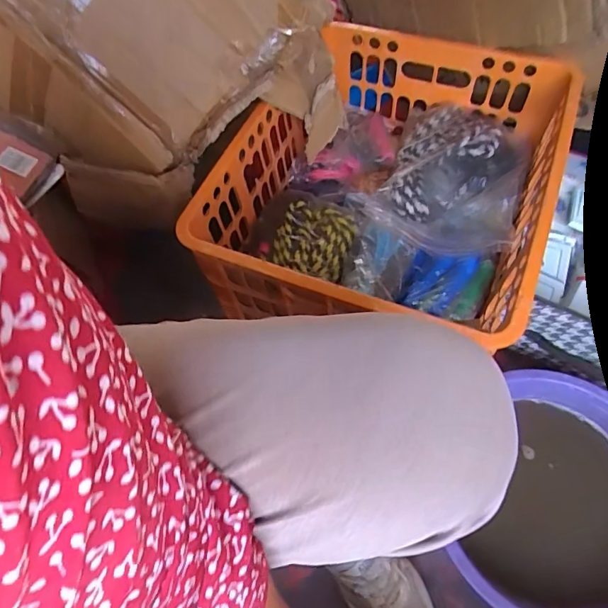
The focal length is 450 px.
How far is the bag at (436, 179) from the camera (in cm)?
65.8
